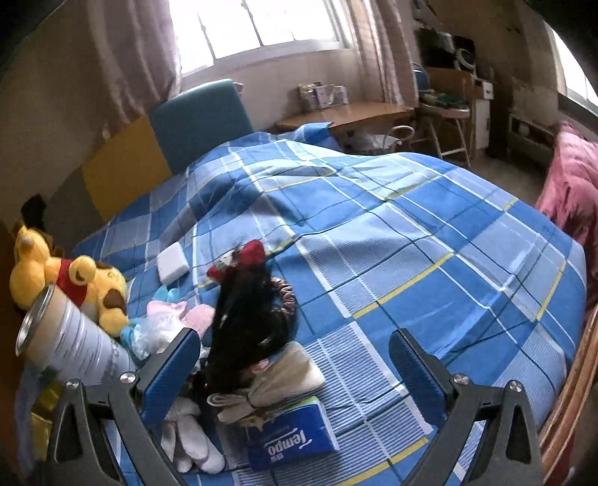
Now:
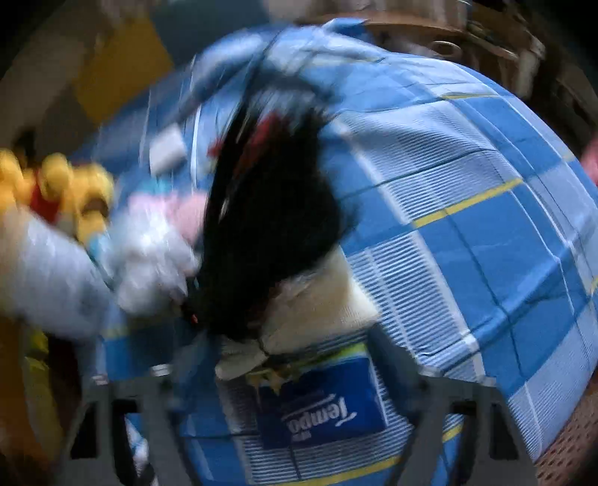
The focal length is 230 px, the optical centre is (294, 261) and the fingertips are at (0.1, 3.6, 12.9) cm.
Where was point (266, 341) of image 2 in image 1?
[252, 396]
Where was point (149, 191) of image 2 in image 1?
[162, 299]
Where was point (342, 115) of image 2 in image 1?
[301, 240]
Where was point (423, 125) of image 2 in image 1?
[364, 234]
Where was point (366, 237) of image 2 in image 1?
[317, 331]
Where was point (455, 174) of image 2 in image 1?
[388, 270]
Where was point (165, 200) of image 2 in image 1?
[176, 308]
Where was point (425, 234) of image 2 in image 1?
[361, 322]
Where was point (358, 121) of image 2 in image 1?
[313, 244]
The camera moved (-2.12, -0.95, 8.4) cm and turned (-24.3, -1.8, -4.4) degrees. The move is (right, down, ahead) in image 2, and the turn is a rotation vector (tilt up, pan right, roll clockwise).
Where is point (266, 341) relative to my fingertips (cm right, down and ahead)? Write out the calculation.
In image 1: (252, 396)
Lens distortion: too large to triangulate
Depth by eye ≈ 10.8 cm
Right of the camera ≈ -1.4 cm
Down from the camera ≈ 3.9 cm
From the fingertips = (right, down, depth) - fingertips = (-1.4, 3.9, 10.8) - (0.1, 3.6, 12.9) = (-1.5, 0.3, -2.1) cm
Is that point where the fingertips would close? yes
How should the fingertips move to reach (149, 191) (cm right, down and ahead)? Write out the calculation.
In image 1: (162, 299)
Lens distortion: too large to triangulate
Depth by eye ≈ 21.6 cm
Right of the camera ≈ -16.5 cm
Down from the camera ≈ -8.0 cm
From the fingertips = (right, down, depth) - fingertips = (-16.5, -8.0, 21.6) - (0.1, 3.6, 12.9) = (-16.6, -11.6, 8.7) cm
Is that point where the fingertips would close? no
